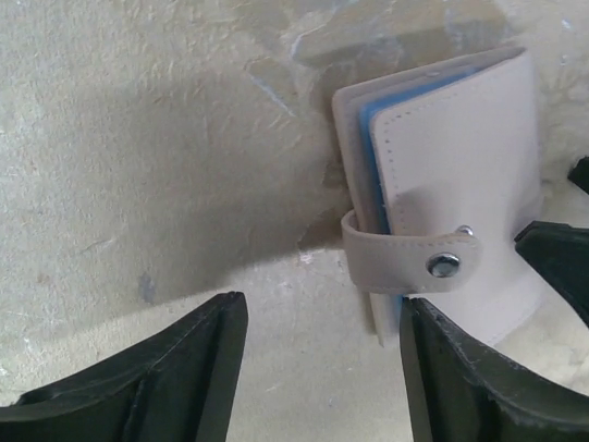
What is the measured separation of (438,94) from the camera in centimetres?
13.9

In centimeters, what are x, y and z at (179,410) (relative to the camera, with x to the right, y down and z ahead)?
(-2.2, 3.6, 9.2)

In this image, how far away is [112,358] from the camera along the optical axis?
9.4cm

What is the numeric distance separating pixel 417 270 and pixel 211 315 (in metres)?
0.06

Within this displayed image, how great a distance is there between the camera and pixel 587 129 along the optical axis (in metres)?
0.20

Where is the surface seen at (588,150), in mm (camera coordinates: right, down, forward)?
(134, -32, 200)

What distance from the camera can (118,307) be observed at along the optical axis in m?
0.16

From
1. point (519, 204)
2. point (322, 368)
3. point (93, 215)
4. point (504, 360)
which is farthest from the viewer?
point (322, 368)

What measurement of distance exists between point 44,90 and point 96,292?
2.39 inches

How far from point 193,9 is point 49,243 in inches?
3.12

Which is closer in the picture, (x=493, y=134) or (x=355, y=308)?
(x=493, y=134)

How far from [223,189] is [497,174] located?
0.09m

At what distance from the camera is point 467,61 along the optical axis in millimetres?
162

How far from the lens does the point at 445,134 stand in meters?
0.14

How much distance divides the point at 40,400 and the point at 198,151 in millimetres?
91

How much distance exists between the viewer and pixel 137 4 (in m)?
0.13

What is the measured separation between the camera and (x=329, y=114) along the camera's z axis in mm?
158

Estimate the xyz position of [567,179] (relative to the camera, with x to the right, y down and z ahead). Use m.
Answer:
(0.124, -0.019, 0.201)

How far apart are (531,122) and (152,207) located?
0.13 m

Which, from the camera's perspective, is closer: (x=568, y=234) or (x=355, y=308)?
(x=568, y=234)

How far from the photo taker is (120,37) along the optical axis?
5.27 inches

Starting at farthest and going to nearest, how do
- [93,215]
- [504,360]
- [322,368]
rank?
[322,368], [93,215], [504,360]
